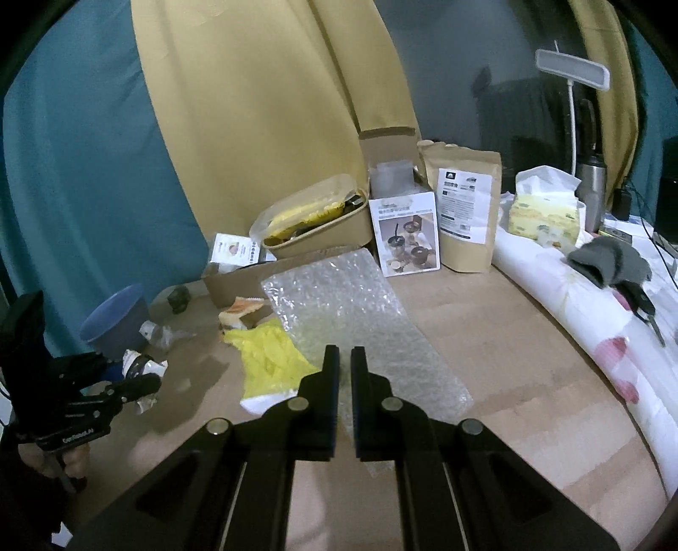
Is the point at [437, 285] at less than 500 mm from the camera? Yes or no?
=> yes
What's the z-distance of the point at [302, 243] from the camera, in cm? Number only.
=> 35.7
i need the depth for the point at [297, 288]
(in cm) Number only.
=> 15.2
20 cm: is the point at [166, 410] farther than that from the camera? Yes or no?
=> yes
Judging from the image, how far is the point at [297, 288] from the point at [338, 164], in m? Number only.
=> 0.311
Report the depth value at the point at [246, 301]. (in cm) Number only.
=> 34.4
